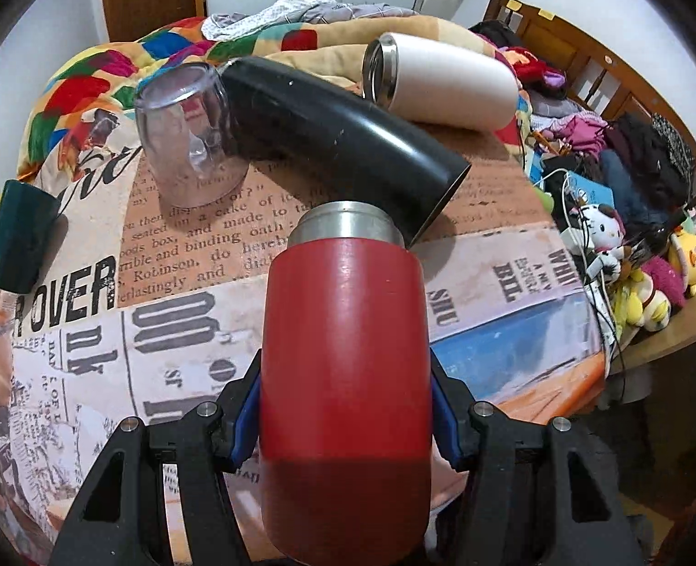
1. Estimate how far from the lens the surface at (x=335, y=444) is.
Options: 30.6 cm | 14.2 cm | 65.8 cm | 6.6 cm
6.6 cm
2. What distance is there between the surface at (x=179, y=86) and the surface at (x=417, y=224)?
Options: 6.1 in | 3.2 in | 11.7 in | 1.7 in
6.1 in
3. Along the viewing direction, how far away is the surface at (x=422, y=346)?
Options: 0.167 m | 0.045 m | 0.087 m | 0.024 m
0.087 m
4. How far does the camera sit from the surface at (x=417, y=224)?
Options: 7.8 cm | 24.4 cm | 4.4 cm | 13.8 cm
13.8 cm
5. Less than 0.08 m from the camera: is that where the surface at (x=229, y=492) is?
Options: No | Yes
No
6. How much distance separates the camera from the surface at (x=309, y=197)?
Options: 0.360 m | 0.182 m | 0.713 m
0.182 m
